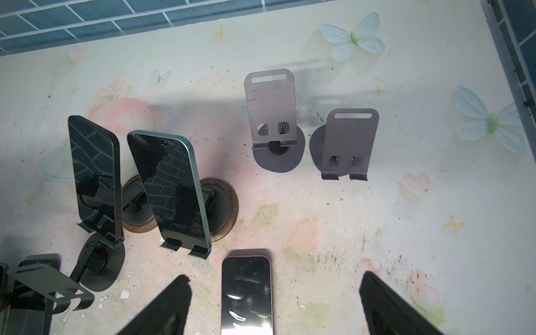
In this frame, does nudging the teal-edged phone at (171, 186) right put more distance between it and the gripper?
[1] No [2] Yes
[1]
The pink-edged phone at (246, 292) stays still: does the gripper need to go right to line up with it?
[1] Yes [2] No
[2]
In the image, which vertical direction moves the gripper away from the pink-edged phone at (246, 292)?
[1] down [2] up
[2]
Down or up in the picture: which way must the pink-edged phone at (246, 292) go to end up at the teal-edged phone at (171, 186)?
[1] down [2] up
[2]
